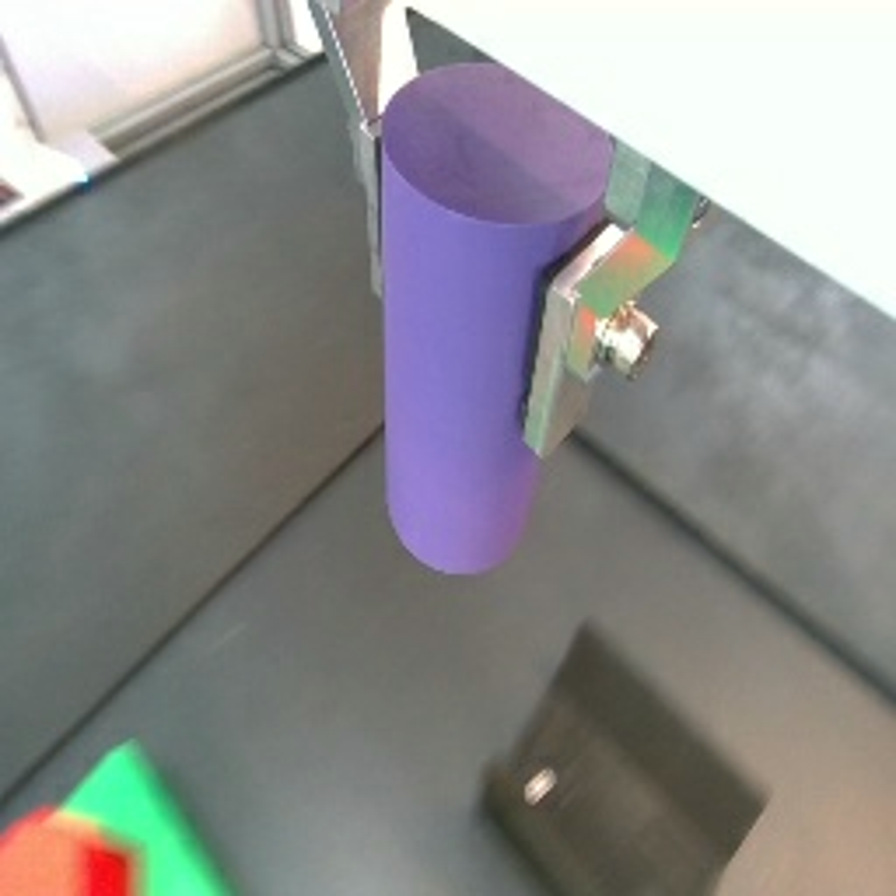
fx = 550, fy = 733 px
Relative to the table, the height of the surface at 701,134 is 32 cm.
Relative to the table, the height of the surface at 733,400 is 6 cm.
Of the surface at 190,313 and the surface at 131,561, the surface at 131,561 is lower.
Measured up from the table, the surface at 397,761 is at 0 cm.
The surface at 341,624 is 0 cm above the table.
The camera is 35 cm above the table.
